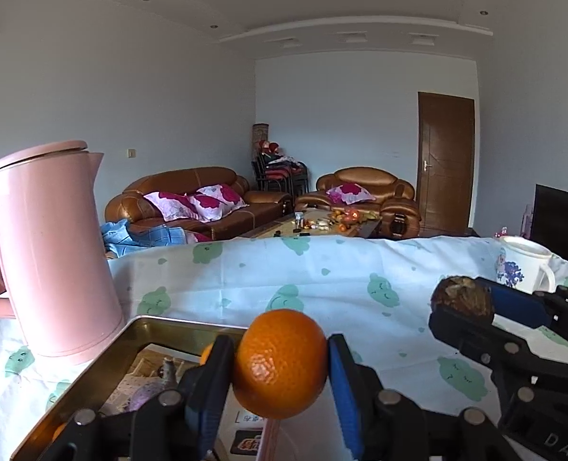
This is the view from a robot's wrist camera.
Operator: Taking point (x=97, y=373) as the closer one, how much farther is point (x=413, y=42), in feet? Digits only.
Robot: 9.9
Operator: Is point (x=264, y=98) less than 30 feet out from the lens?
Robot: Yes.
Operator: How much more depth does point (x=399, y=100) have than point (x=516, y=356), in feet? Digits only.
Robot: 12.2
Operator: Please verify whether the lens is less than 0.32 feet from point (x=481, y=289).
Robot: No.
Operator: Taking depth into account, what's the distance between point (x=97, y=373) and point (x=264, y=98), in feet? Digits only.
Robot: 16.3
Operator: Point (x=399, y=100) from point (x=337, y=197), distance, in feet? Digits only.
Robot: 6.2
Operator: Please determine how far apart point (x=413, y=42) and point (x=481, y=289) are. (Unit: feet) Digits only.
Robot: 14.7
